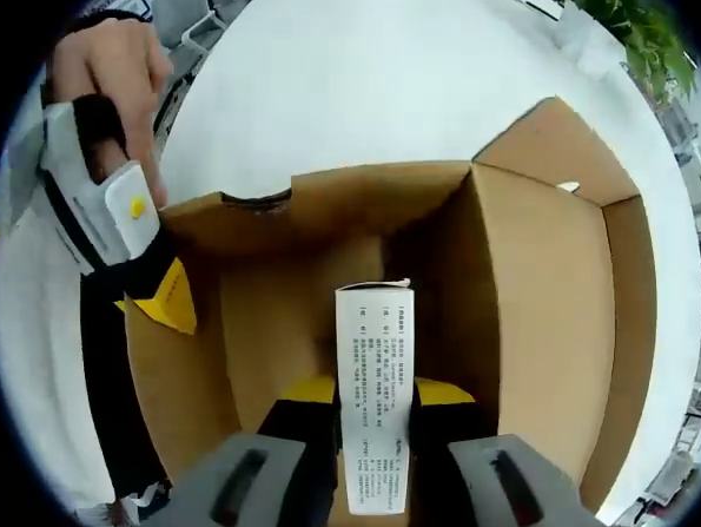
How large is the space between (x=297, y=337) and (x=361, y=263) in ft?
0.199

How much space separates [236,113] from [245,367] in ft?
0.678

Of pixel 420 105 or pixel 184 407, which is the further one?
pixel 420 105

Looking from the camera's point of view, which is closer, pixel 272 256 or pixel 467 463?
pixel 467 463

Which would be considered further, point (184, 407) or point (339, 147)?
point (339, 147)

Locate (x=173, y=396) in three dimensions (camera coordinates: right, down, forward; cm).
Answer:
(-9.7, 7.0, 9.5)

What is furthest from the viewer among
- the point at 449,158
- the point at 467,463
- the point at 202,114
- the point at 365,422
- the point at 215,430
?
the point at 202,114

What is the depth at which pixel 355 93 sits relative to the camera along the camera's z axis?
6.67 inches

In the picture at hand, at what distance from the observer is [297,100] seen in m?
0.172

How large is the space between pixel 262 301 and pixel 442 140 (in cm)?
17.0

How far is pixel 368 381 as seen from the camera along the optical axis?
0.282ft

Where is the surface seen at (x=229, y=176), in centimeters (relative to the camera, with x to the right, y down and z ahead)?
(-9.5, -6.7, 16.8)

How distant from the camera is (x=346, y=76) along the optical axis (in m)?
0.173

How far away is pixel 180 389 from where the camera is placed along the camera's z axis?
102 millimetres

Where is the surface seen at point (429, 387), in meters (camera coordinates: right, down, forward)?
(0.032, 0.052, 0.091)

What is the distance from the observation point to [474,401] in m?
0.078

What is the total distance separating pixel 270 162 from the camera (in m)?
0.167

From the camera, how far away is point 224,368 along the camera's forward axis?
145mm

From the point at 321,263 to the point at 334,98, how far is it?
13.5cm

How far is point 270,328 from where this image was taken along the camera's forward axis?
15.0 cm

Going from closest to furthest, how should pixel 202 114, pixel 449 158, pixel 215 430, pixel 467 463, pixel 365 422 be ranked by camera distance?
pixel 467 463 → pixel 365 422 → pixel 215 430 → pixel 449 158 → pixel 202 114

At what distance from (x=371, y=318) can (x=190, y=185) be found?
18.7 centimetres

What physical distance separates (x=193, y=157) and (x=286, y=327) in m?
0.170
